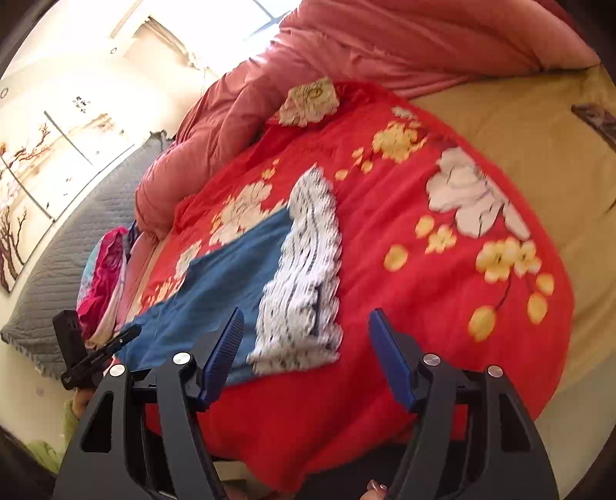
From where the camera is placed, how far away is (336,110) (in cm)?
39.5

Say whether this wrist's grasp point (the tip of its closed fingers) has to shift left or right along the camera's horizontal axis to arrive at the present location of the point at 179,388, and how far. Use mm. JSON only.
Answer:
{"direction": "left", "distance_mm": 41}

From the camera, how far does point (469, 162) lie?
0.161m

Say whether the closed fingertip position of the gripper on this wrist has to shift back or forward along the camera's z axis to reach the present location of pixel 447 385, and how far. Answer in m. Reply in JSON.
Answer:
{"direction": "back", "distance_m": 0.073}

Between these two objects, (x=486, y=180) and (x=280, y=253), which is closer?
(x=486, y=180)

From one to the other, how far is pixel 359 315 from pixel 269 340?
6.3cm

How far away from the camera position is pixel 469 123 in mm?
201

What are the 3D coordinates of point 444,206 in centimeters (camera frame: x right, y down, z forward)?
(10.5, -3.6, 15.5)

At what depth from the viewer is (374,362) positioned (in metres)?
0.120

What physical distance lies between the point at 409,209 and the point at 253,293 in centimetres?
16.7

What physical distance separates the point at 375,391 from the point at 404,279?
0.071m

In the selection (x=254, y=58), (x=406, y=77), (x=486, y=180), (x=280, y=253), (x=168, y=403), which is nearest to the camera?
(x=168, y=403)

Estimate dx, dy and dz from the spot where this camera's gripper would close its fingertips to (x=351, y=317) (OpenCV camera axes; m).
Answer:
(0.029, 0.005, 0.019)

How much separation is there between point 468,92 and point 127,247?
151.4cm

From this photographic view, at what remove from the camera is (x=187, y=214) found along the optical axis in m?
0.690

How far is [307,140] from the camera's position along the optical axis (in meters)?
0.442

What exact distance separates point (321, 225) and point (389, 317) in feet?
0.346

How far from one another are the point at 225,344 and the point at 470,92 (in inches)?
16.81

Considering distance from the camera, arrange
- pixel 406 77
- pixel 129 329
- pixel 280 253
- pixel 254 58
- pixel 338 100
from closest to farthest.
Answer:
pixel 280 253 → pixel 129 329 → pixel 406 77 → pixel 338 100 → pixel 254 58

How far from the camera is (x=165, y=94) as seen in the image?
2098 mm

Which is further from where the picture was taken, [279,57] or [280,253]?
[279,57]

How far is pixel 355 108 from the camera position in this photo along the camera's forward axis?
1.258ft

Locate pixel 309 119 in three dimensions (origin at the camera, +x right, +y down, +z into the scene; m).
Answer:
(0.007, -0.268, 0.419)

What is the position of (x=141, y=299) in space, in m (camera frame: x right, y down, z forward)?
(-0.498, 0.138, 0.583)

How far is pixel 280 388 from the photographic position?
146 millimetres

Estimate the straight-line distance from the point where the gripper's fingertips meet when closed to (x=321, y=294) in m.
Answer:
0.032

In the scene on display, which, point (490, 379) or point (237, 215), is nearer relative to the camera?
point (490, 379)
